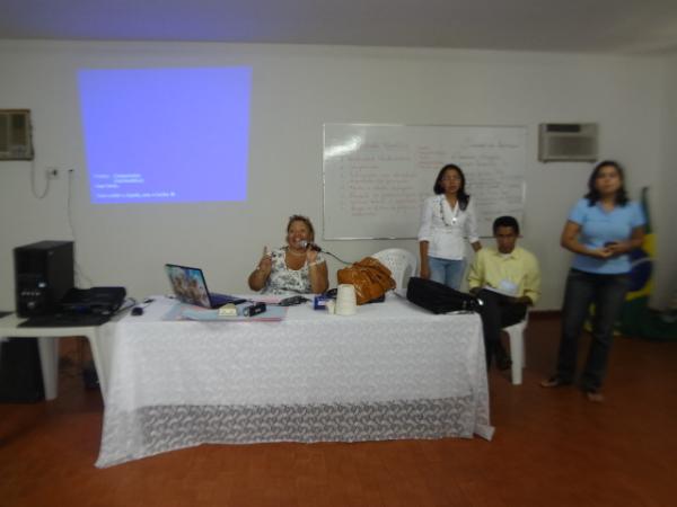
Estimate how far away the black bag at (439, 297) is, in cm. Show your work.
Opposite edges: (407, 285), (480, 311)
Actual span ≈ 36.6 cm
Span in pixels = √((480 − 407)² + (311 − 285)²) = 77 px
Focal length ≈ 470 px
Depth = focal length × actual span / span in pixels = 470 × 36.6 / 77 = 223.4 cm
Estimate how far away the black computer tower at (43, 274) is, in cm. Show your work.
Opposite edges: (42, 240), (42, 314)
Actual span ≈ 34.9 cm
Span in pixels = 314 − 240 = 74 px
Depth = focal length × actual span / span in pixels = 470 × 34.9 / 74 = 221.7 cm
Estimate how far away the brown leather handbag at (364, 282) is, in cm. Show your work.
Opposite edges: (338, 284), (383, 264)
Actual span ≈ 25.0 cm
Span in pixels = √((383 − 338)² + (284 − 264)²) = 49 px
Depth = focal length × actual span / span in pixels = 470 × 25.0 / 49 = 239.8 cm
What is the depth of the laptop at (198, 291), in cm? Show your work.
Opposite edges: (169, 282), (244, 299)
Actual span ≈ 37.3 cm
Span in pixels = √((244 − 169)² + (299 − 282)²) = 77 px
Depth = focal length × actual span / span in pixels = 470 × 37.3 / 77 = 227.7 cm
